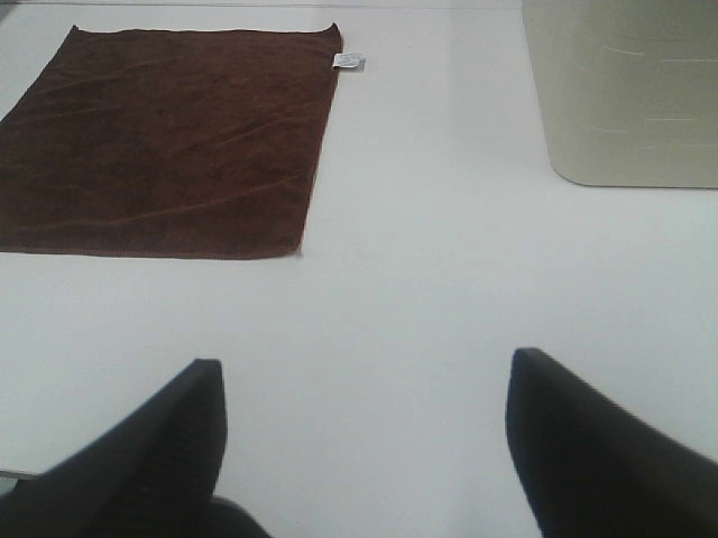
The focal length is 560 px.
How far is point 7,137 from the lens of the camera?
20.40 inches

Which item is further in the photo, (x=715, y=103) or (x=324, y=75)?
(x=324, y=75)

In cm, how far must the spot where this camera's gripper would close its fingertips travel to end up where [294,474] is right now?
24.0

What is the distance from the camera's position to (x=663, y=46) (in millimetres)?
348

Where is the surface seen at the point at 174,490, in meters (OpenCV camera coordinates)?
(-0.030, 0.039, 0.091)

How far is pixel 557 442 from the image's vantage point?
96 millimetres

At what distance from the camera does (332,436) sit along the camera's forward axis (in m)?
0.35

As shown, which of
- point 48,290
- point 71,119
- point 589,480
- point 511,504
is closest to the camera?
point 589,480

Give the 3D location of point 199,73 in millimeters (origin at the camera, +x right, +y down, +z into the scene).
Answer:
(-164, -181, 579)

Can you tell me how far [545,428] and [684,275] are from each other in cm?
37.4

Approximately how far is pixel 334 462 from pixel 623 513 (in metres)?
0.28

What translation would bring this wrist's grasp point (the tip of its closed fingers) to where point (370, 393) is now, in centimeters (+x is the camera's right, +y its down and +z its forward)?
(0.7, 6.3, 24.5)

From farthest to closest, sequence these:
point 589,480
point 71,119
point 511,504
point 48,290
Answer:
1. point 71,119
2. point 48,290
3. point 511,504
4. point 589,480

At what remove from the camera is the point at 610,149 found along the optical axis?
42.5 cm

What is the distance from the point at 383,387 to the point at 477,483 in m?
0.08

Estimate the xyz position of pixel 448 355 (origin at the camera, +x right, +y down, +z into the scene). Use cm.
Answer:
(6.0, 7.2, 38.1)

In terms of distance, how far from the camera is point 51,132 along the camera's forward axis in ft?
1.71

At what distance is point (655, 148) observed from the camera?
16.49 inches

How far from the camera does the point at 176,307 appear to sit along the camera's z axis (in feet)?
1.34

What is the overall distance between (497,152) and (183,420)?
451 mm

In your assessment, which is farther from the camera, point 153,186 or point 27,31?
point 27,31

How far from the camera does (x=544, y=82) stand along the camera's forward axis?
1.629 feet

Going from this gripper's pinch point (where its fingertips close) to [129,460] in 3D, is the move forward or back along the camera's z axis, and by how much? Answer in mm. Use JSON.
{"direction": "back", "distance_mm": 41}

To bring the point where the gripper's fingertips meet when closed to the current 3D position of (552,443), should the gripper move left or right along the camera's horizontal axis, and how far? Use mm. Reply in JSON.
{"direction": "right", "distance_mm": 33}

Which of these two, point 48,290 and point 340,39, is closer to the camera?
point 48,290

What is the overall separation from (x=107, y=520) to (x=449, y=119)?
50.4 centimetres

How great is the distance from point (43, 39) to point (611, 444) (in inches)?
27.91
